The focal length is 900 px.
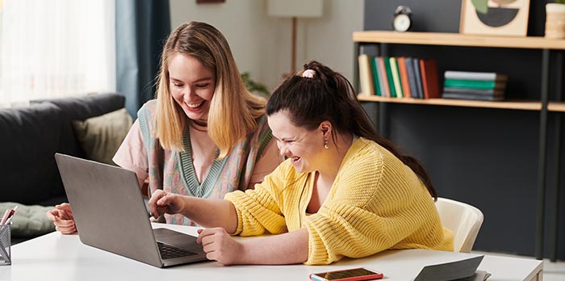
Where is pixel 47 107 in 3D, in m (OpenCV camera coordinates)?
(-1.06, -0.15, 4.03)

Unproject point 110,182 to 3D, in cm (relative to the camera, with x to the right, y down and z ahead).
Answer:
(-36, 9, 187)

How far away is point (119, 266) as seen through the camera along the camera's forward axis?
190 cm

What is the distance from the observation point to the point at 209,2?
5.61 m

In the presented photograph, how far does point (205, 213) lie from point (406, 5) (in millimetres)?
2640

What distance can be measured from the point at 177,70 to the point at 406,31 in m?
2.28

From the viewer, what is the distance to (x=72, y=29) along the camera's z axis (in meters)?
4.46

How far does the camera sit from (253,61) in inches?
250

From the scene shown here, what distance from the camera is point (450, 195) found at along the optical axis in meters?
4.64

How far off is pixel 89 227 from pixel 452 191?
115 inches

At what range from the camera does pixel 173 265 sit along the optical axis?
1.89 m

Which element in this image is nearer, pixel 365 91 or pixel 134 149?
pixel 134 149

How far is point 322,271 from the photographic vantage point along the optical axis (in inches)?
72.7

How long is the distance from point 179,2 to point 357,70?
1.35 metres

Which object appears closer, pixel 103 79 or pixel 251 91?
pixel 103 79

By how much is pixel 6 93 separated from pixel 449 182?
2.22 metres

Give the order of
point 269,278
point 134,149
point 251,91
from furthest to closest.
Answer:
1. point 251,91
2. point 134,149
3. point 269,278

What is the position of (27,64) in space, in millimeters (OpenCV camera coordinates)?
(-1181, -353, 4152)

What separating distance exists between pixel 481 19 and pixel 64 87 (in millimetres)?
2071

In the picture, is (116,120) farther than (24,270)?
Yes

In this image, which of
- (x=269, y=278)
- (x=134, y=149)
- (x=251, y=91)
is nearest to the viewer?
(x=269, y=278)

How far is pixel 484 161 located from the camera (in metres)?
4.54

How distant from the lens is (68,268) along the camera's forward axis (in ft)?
6.20
